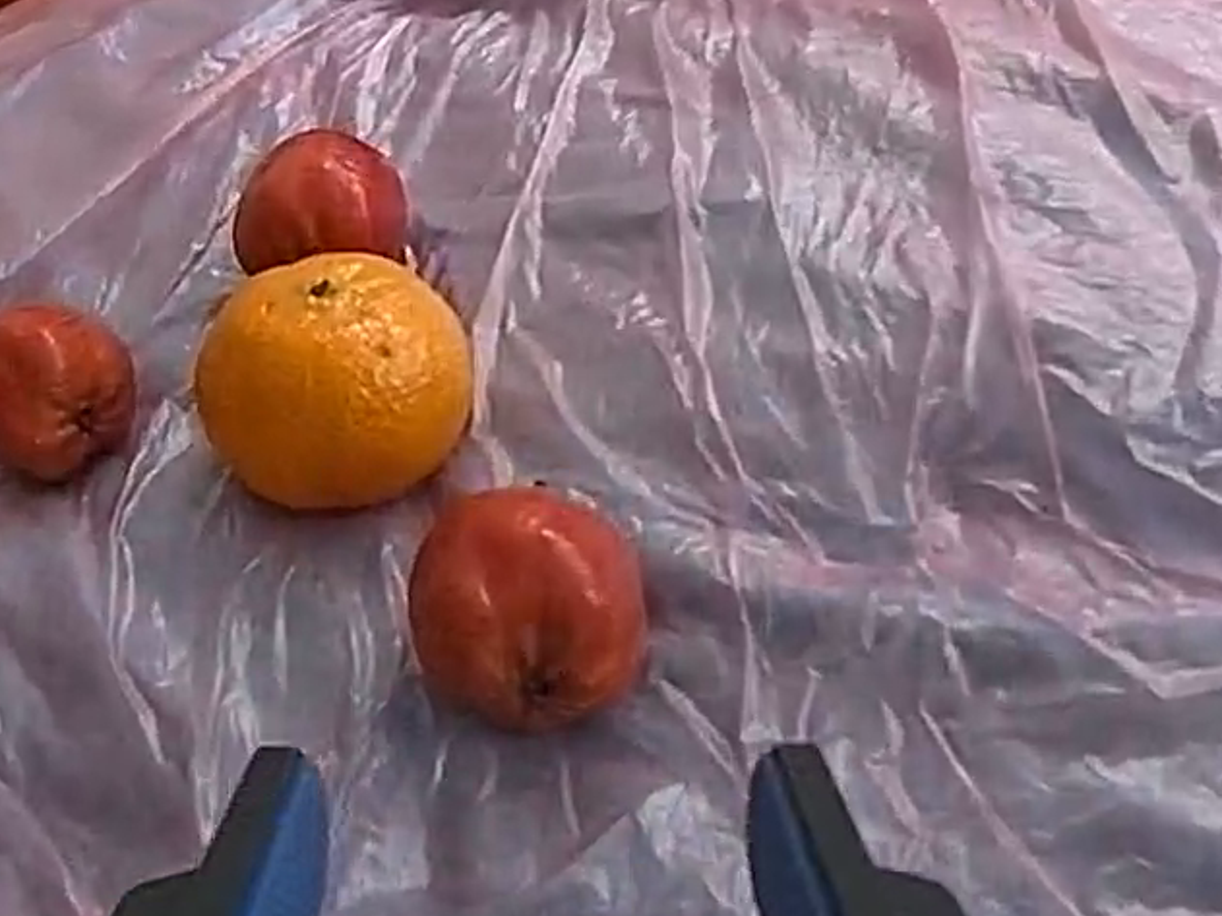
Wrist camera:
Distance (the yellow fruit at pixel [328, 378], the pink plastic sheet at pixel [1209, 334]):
14.6 cm.
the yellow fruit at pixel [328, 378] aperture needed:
4.5 cm.
